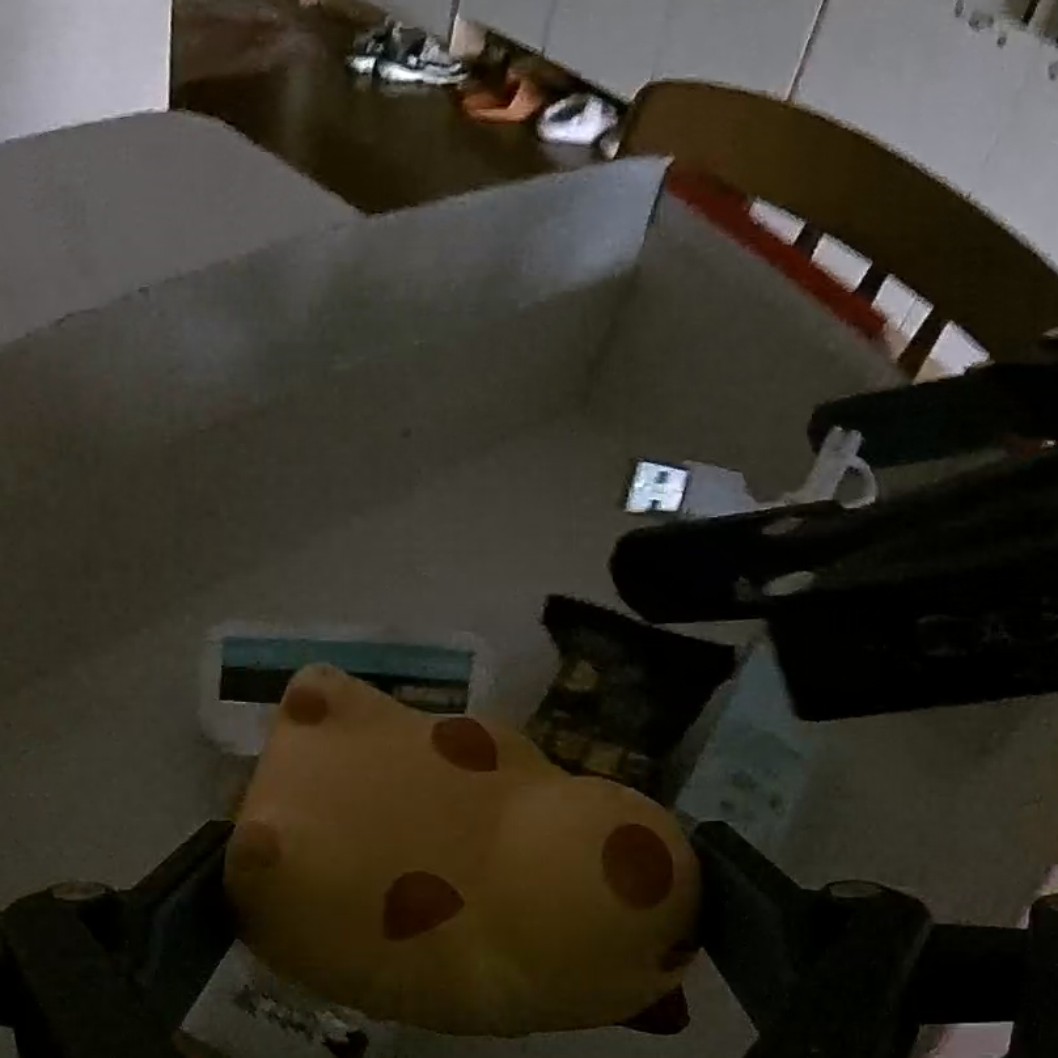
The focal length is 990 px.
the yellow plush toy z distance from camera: 11.1 centimeters
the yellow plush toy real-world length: 5.8 centimeters
